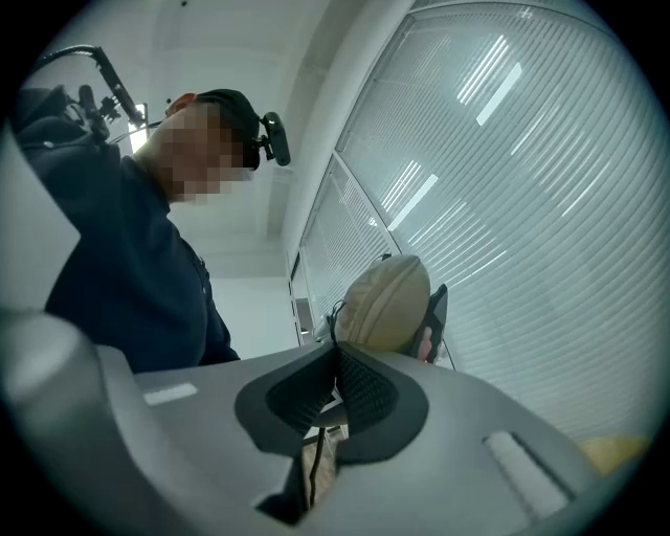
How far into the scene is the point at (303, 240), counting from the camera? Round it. around 179 centimeters
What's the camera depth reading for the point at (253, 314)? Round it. around 222 centimeters
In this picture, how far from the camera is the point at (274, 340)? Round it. around 214 centimeters
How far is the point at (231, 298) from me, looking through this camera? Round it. around 221 centimeters
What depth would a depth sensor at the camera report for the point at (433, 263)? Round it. around 47 centimeters
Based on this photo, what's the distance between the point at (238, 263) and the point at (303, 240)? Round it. around 155 centimeters
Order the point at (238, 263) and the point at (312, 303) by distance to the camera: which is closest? the point at (312, 303)
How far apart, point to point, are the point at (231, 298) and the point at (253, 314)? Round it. around 44 centimeters
